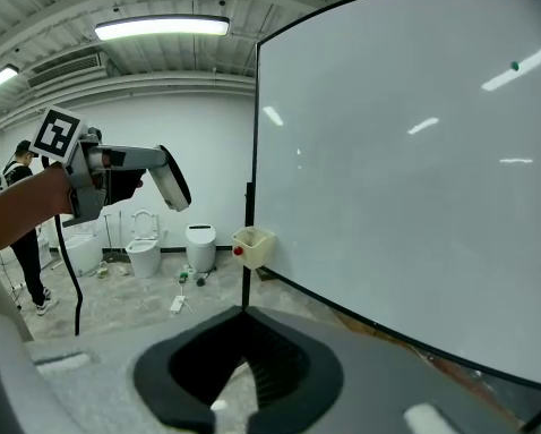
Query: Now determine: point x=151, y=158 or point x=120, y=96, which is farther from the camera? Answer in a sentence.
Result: When point x=151, y=158 and point x=120, y=96 are compared by camera distance, the farther is point x=120, y=96.
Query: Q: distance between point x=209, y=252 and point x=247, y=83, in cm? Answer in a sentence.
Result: From point x=209, y=252 to point x=247, y=83 it is 241 cm.
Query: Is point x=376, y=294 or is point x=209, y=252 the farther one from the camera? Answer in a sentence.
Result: Seen from the camera, of point x=376, y=294 and point x=209, y=252 the further one is point x=209, y=252.
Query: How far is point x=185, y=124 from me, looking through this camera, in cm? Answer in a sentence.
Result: Point x=185, y=124 is at a depth of 217 cm.
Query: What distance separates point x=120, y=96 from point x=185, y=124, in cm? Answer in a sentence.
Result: Measured point to point, point x=120, y=96 and point x=185, y=124 are 112 cm apart.
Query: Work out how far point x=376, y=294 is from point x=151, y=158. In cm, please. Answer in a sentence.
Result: Point x=151, y=158 lies at a distance from point x=376, y=294 of about 53 cm.
